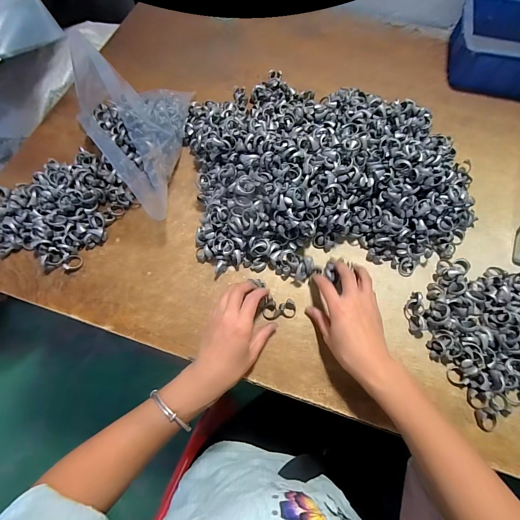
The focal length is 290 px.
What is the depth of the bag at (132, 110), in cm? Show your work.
Edge pixels: (72, 29), (163, 219)
Real size ≈ 32.8 cm
Size in the image = √((163 − 72)² + (219 − 29)²) = 211 px
Distance = focal length × real size / size in the image = 290 × 32.8 / 211 = 45.1 cm
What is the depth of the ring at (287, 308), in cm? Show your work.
Edge pixels: (288, 298), (288, 318)
Real size ≈ 2.8 cm
Size in the image = 318 − 298 = 20 px
Distance = focal length × real size / size in the image = 290 × 2.8 / 20 = 40.6 cm
